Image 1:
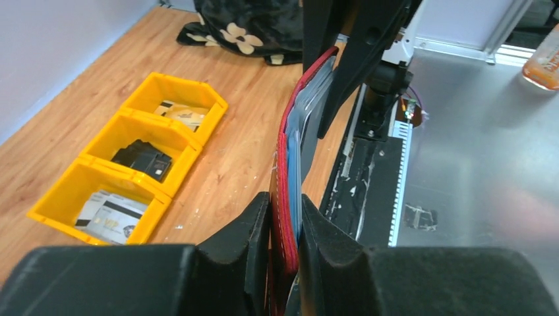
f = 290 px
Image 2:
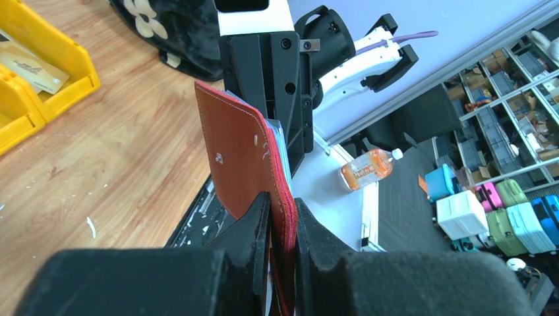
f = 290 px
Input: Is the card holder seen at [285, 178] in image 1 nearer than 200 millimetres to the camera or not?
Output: Yes
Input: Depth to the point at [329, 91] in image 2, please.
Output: The point at [329, 91] in image 2 sits about 400 millimetres away.
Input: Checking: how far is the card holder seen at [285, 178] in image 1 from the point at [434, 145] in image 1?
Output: Just about 578 millimetres.
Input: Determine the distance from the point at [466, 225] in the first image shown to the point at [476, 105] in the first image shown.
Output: Around 315 millimetres.
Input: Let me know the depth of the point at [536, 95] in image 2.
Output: Maybe 4194 millimetres.
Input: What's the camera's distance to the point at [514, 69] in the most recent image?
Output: It's about 4886 millimetres away.
